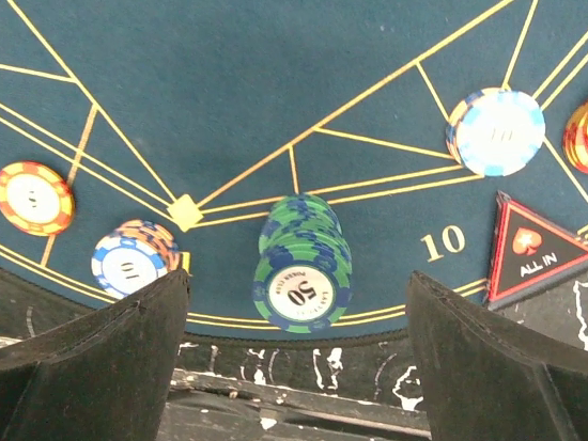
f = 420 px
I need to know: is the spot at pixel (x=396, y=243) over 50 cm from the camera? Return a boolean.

false

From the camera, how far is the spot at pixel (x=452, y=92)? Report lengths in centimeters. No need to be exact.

20 cm

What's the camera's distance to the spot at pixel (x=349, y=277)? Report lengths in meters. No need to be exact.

0.17 m

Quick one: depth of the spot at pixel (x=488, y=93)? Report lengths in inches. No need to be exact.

8 in

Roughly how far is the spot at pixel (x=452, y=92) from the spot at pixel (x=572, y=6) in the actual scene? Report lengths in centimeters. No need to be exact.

6 cm

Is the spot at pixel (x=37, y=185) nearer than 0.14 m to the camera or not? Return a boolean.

false

